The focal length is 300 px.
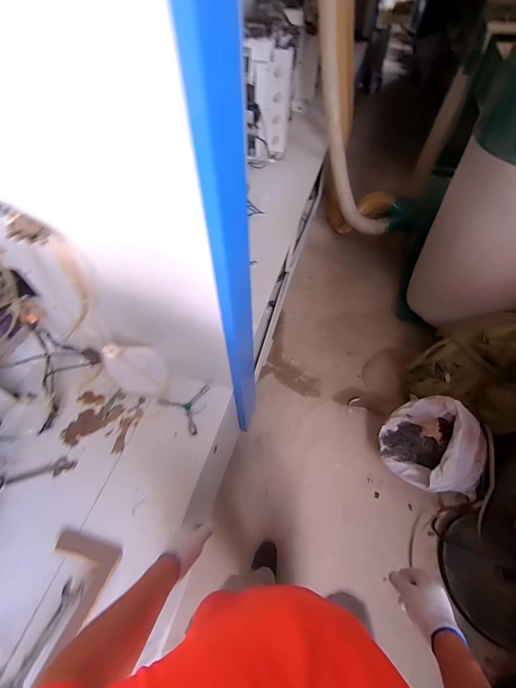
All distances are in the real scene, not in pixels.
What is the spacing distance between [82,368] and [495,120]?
1.892 m

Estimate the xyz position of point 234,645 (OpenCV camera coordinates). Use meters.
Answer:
(-0.021, 0.271, 0.274)

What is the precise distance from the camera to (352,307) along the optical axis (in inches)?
86.80

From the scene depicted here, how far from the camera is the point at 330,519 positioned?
1.395 meters

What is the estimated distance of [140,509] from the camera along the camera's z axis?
34.45 inches

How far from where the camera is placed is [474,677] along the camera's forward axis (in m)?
0.426

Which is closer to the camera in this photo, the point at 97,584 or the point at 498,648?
the point at 97,584

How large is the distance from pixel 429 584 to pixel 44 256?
1072 mm

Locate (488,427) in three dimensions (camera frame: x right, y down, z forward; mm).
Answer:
(1141, 414, 1506)

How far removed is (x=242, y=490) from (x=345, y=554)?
0.517 metres

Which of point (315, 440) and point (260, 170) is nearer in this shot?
point (315, 440)

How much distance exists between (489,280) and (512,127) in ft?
2.216

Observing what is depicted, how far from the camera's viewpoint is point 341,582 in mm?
1254

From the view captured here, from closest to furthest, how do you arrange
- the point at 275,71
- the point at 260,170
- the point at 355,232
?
the point at 275,71, the point at 260,170, the point at 355,232

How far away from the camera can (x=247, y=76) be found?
65.07 inches

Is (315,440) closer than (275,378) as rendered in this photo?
Yes

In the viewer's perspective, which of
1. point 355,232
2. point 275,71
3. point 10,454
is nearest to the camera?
point 10,454

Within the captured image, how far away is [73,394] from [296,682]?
1.055 m

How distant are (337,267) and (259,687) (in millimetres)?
2411

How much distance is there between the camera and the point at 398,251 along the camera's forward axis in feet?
7.351

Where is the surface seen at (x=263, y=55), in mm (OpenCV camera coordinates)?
(27, -1537, 1621)

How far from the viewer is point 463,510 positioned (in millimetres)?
1365

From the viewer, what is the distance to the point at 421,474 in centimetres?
130.5
